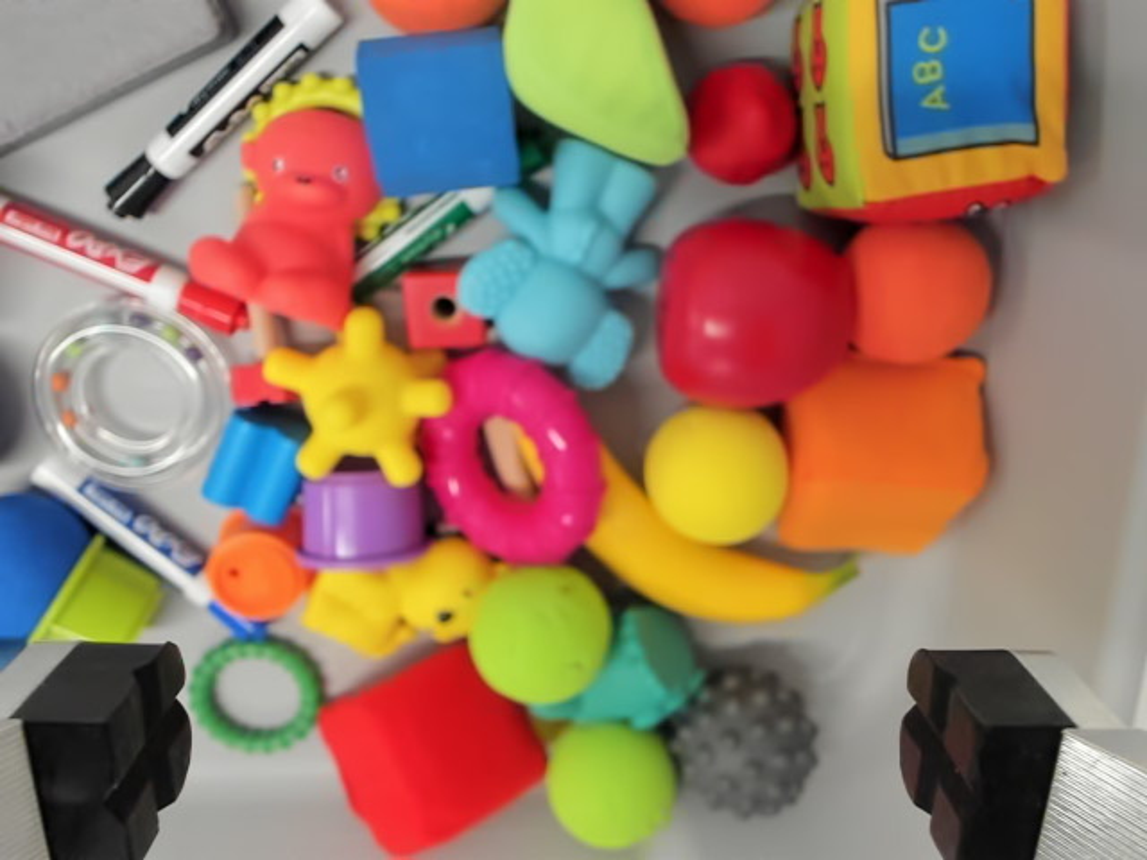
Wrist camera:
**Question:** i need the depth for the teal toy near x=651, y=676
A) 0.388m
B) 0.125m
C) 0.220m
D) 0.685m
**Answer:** A

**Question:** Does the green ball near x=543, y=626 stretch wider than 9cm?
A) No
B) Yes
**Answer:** A

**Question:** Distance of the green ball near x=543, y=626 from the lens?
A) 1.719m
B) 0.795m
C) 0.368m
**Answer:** C

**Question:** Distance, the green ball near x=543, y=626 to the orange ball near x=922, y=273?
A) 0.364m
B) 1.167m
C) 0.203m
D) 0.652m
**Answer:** C

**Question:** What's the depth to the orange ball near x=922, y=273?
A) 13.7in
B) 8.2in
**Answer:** A

